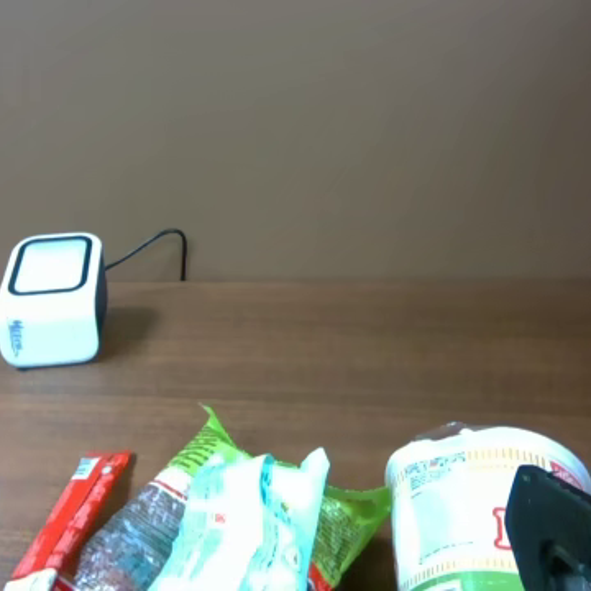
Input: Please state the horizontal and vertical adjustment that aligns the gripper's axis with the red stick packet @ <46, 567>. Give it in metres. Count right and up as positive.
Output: (-0.101, -0.158)
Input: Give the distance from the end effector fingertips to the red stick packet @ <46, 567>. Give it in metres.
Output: 0.216
